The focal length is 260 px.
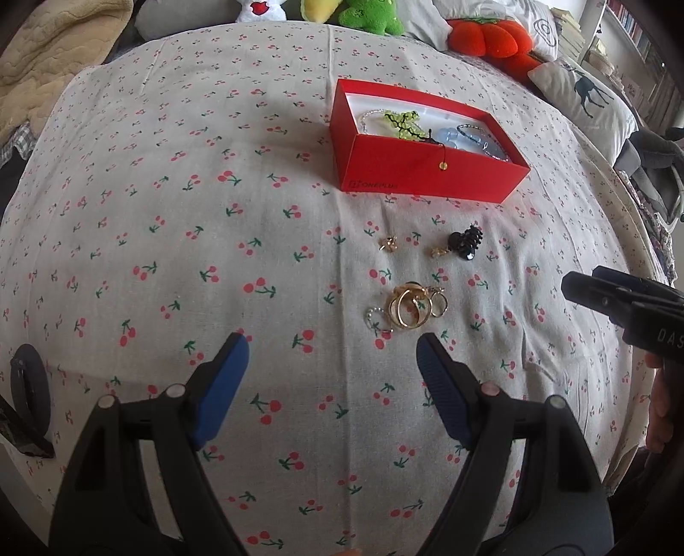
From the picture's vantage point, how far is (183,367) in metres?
0.12

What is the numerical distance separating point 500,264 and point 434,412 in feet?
0.44

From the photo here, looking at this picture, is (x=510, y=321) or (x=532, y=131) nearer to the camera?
(x=510, y=321)

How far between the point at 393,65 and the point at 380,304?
0.38m

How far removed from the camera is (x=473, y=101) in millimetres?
336

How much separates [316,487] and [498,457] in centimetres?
9.6

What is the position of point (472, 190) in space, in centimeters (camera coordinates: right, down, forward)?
(13.0, -7.2, 20.9)

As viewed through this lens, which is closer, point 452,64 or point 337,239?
point 337,239

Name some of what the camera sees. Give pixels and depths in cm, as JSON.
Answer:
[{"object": "red box", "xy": [428, 174], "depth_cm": 18.9}]

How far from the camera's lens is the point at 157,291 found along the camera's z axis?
13.6 cm

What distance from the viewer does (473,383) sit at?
7.4cm

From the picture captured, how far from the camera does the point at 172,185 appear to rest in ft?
0.55

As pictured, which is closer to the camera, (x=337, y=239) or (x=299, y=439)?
(x=299, y=439)

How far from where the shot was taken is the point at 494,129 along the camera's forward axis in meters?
0.22

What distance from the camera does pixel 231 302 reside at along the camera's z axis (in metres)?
0.14

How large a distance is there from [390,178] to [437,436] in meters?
0.18

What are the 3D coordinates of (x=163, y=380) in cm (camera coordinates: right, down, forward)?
(-9.2, 6.1, 11.4)

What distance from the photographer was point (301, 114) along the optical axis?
0.753ft
